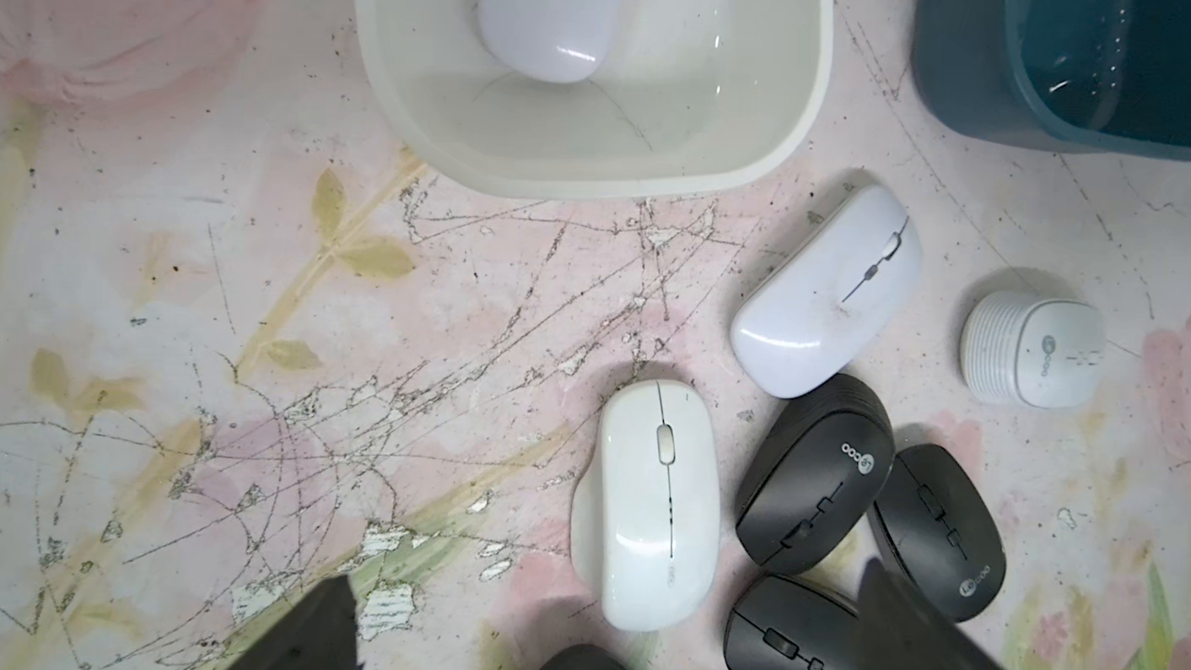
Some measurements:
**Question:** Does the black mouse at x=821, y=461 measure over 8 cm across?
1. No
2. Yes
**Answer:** 1

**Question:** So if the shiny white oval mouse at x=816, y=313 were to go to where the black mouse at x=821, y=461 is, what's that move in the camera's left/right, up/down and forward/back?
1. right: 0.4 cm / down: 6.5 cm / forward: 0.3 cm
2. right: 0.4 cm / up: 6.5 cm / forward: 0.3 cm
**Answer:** 1

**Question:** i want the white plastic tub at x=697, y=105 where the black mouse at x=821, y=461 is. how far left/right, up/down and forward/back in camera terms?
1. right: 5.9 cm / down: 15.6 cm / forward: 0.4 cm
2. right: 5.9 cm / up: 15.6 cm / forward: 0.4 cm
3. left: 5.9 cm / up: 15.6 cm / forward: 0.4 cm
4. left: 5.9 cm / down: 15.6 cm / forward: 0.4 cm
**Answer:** 1

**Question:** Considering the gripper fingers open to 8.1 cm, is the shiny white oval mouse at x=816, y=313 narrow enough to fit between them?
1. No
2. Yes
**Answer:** 2

